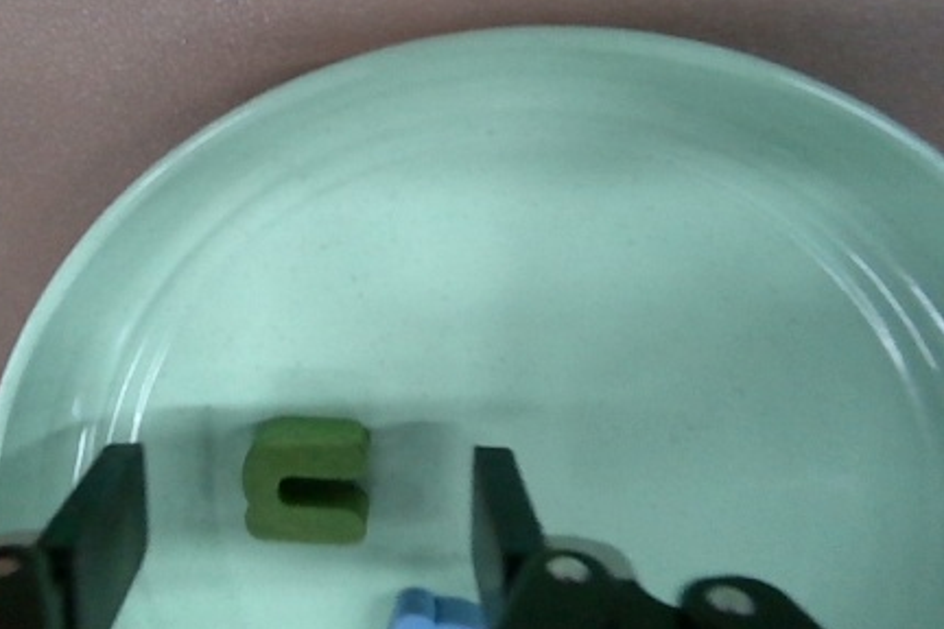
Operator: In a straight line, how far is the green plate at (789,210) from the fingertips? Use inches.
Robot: Approximately 4.2 inches.
